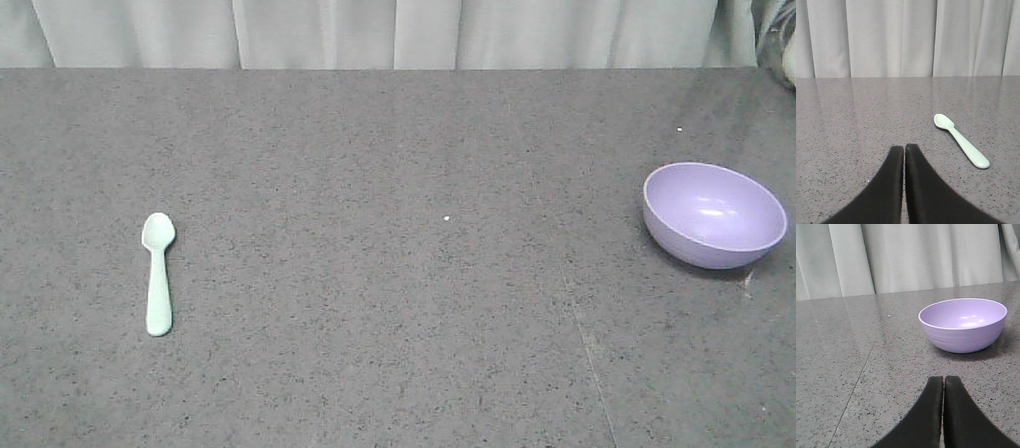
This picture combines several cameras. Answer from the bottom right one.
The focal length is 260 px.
For the fingers to line up with the lavender bowl at (963, 323), the hand should shift 1.4 inches to the right.
The axial distance from the jaws to the lavender bowl at (963, 323) is 12.8 inches.
